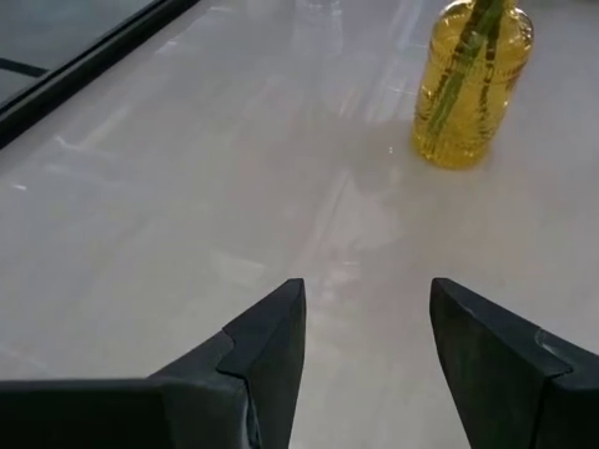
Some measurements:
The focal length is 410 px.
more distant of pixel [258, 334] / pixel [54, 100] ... pixel [54, 100]
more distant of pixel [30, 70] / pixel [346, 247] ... pixel [30, 70]
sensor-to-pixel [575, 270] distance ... 0.244 m
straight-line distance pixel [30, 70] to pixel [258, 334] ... 2.401 m
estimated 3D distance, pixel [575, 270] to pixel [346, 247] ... 0.148 m
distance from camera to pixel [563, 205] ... 0.277 m
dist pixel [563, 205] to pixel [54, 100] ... 0.419 m
